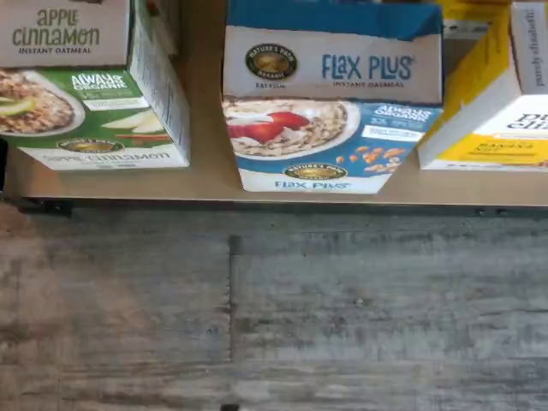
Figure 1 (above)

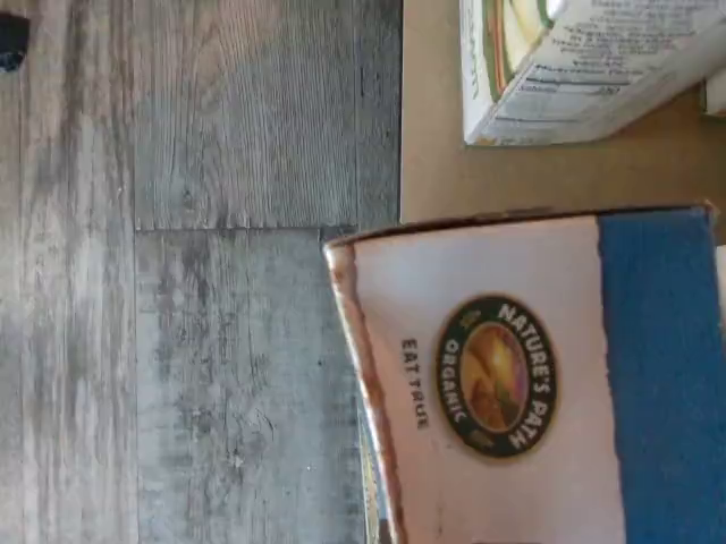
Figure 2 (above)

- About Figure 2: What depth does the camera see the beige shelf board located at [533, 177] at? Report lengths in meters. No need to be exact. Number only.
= 0.32
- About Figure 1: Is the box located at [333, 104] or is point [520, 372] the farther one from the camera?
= point [520, 372]
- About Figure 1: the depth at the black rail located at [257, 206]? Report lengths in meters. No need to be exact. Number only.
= 0.53
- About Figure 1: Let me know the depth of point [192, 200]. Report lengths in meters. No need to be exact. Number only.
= 0.49
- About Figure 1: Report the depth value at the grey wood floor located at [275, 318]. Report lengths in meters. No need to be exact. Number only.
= 0.55
